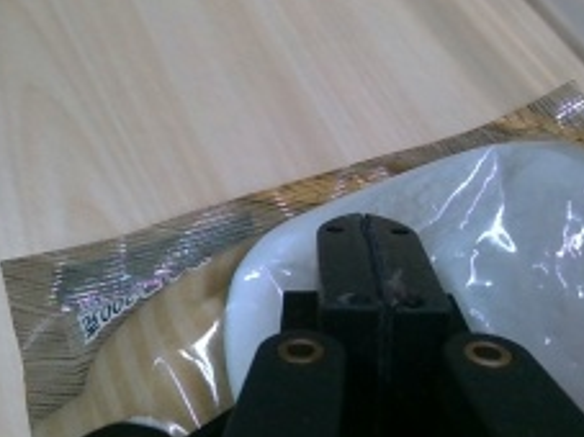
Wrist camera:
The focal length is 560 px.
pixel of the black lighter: black lighter not found
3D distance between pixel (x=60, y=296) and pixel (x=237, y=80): 7.6 centimetres
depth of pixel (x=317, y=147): 15.3 centimetres
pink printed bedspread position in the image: no pink printed bedspread visible
